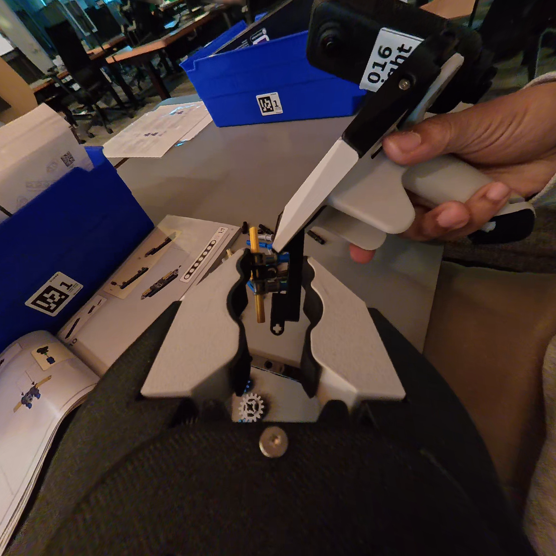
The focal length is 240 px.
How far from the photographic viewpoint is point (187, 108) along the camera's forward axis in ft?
1.947

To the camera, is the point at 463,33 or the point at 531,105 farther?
the point at 463,33

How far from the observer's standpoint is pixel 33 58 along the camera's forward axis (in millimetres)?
4140

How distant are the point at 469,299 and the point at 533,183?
0.078 m

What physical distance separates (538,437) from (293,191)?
0.903 feet

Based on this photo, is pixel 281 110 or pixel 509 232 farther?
pixel 281 110

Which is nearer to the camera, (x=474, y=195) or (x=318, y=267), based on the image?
(x=318, y=267)

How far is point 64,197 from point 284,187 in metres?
0.226

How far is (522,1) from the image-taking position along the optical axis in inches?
53.44

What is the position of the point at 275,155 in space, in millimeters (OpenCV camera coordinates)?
(-4, -178, 348)

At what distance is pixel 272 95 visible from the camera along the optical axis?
1.215ft

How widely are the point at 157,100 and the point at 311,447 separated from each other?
492.4 centimetres

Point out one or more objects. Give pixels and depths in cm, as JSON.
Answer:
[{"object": "black beam", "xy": [289, 302], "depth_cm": 13.9}, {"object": "grey table", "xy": [224, 180], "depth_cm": 34.6}, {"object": "open instruction booklet", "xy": [141, 287], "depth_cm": 25.4}, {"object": "grey gear", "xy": [251, 407], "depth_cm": 15.9}, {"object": "yellow axle", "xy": [258, 300], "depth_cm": 13.8}]

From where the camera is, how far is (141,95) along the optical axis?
3993 mm

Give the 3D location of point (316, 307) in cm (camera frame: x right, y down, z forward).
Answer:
(1.6, 1.2, 10.1)

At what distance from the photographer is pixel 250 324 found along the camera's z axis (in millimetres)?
200

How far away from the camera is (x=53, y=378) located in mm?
182

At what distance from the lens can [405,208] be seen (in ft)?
0.429
